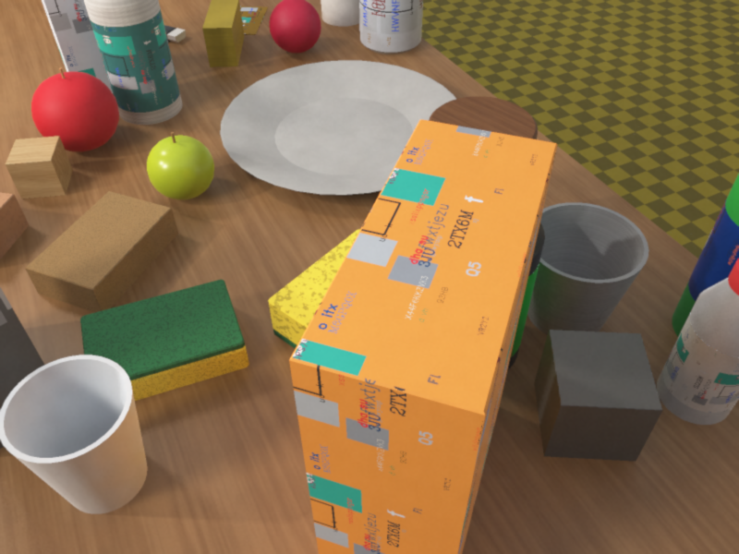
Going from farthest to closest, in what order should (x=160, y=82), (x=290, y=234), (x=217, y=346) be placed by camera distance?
(x=160, y=82) → (x=290, y=234) → (x=217, y=346)

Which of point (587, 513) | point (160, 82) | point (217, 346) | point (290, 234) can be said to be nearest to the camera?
point (587, 513)

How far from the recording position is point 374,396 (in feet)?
0.741

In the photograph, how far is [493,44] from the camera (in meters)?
2.299

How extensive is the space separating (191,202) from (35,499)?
0.987 ft

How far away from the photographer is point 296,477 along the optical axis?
435 millimetres

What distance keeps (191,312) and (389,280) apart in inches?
11.10

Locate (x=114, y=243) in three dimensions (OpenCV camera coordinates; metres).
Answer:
(-0.209, -0.028, 0.550)

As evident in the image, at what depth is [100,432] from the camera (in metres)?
0.441

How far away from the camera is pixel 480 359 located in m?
0.227

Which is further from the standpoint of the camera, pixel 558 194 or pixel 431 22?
pixel 431 22

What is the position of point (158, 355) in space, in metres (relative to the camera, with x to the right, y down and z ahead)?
(-0.147, 0.055, 0.469)

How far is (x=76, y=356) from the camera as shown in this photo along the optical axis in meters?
0.403

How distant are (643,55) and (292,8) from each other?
1798 millimetres

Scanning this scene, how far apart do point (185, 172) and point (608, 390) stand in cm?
39.9

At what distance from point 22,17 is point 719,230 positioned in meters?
0.918

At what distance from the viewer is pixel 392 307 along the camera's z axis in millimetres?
244

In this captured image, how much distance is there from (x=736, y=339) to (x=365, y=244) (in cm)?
26.1

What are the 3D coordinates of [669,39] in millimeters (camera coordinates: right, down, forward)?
(1032, -819, 2315)

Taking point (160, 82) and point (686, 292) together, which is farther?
point (160, 82)

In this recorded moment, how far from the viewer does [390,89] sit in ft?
2.493

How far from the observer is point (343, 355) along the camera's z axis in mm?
228

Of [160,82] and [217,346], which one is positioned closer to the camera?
[217,346]
